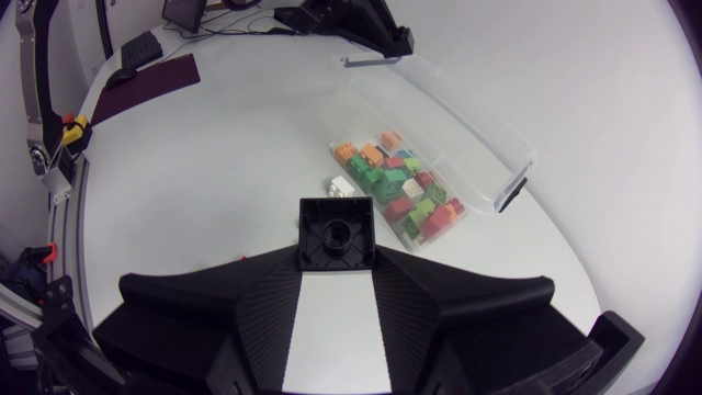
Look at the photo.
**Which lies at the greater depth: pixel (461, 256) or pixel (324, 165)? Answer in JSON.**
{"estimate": "pixel (324, 165)"}

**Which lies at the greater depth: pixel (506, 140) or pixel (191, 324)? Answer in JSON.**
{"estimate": "pixel (506, 140)"}

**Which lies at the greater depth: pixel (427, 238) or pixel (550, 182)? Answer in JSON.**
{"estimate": "pixel (550, 182)"}

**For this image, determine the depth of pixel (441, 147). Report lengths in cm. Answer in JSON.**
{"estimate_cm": 40.1}

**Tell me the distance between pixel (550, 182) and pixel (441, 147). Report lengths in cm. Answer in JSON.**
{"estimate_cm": 33.9}

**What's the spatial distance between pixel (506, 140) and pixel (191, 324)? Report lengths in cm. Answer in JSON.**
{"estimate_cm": 38.8}

